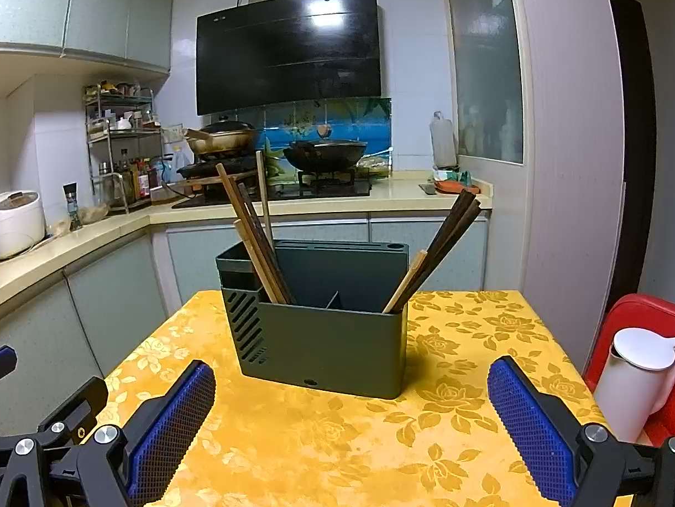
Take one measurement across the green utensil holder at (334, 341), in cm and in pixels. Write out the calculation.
Physical span ≈ 17.6 cm
Edges: (308, 387), (312, 241)
Span in the image = √((312 − 308)² + (387 − 241)²) = 146 px
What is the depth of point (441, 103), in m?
1.405
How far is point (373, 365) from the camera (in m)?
0.357
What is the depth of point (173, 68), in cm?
138.0
